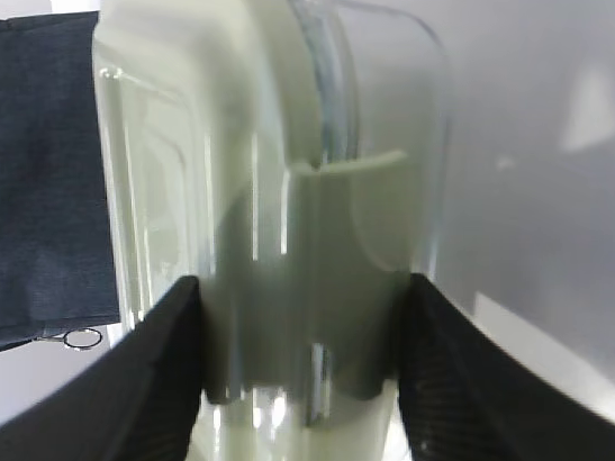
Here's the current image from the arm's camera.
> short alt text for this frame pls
Close-up of a pale green plastic object at the gripper
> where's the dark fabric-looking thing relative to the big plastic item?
The dark fabric-looking thing is to the left of the big plastic item.
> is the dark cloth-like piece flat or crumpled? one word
Flat
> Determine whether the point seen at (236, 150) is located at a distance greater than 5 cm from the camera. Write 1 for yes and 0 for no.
1
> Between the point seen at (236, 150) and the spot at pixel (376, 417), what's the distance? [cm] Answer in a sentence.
The real-world distance between the point seen at (236, 150) and the spot at pixel (376, 417) is approximately 6.2 cm.
